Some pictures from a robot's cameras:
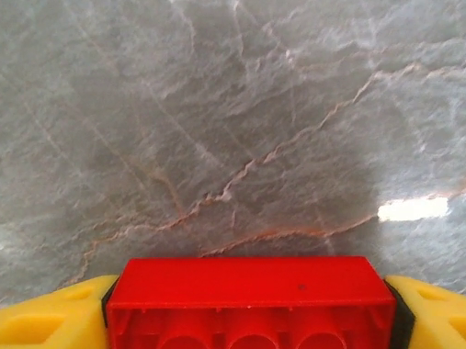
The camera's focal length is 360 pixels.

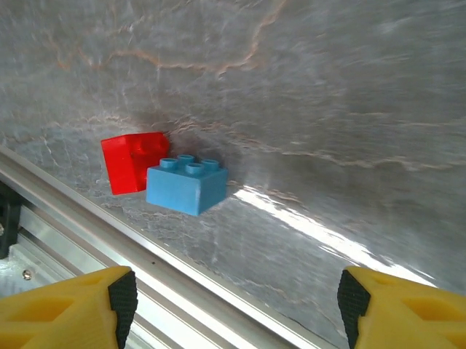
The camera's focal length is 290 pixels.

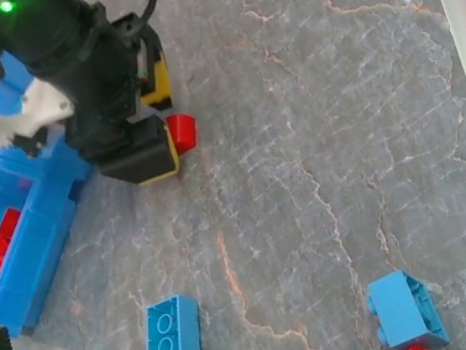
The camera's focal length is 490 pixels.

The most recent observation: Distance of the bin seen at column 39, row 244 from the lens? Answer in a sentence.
The distance between the lens and the bin seen at column 39, row 244 is 45.9 cm.
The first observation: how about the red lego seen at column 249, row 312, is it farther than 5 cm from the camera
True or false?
True
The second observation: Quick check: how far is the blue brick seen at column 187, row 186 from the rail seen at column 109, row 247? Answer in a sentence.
The distance separating the blue brick seen at column 187, row 186 and the rail seen at column 109, row 247 is roughly 11.7 cm.
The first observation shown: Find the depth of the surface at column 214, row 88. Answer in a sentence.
The camera sees the surface at column 214, row 88 at a depth of 8.8 cm.
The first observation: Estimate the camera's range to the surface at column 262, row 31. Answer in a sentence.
The distance from the camera to the surface at column 262, row 31 is 8.5 cm.
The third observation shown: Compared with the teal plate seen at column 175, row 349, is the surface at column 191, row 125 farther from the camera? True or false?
True
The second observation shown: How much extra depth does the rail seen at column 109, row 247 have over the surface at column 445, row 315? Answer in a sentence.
Seen from the camera, the rail seen at column 109, row 247 lies further off than the surface at column 445, row 315 by about 14.9 cm.
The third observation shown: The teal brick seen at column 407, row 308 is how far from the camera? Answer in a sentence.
The camera is separated from the teal brick seen at column 407, row 308 by 22.2 cm.
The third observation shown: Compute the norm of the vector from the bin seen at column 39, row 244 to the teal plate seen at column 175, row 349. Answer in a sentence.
The teal plate seen at column 175, row 349 lies at a distance from the bin seen at column 39, row 244 of about 20.7 cm.
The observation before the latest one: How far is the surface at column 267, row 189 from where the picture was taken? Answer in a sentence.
Measured from the camera, the surface at column 267, row 189 is 15.6 cm away.
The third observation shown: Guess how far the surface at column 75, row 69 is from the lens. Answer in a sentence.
The distance between the lens and the surface at column 75, row 69 is 32.1 cm.
